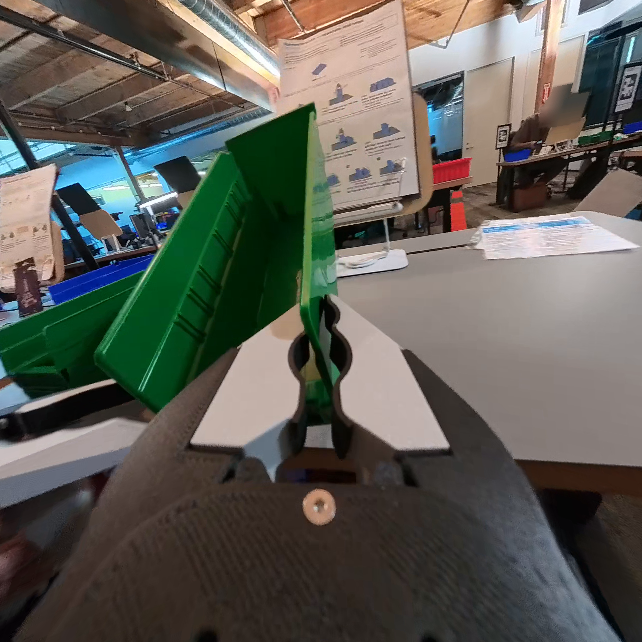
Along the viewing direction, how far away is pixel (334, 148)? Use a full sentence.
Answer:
In this image, the depth of pixel (334, 148) is roughly 57.8 cm.
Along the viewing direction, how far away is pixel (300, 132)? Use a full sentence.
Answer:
In this image, the depth of pixel (300, 132) is roughly 28.2 cm.
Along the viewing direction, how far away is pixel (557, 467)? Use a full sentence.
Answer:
In this image, the depth of pixel (557, 467) is roughly 19.6 cm.
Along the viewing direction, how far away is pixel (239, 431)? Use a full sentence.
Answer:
In this image, the depth of pixel (239, 431) is roughly 6.7 cm.
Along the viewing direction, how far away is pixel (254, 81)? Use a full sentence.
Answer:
In this image, the depth of pixel (254, 81) is roughly 480.6 cm.
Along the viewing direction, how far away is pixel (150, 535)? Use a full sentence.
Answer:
In this image, the depth of pixel (150, 535) is roughly 4.6 cm.
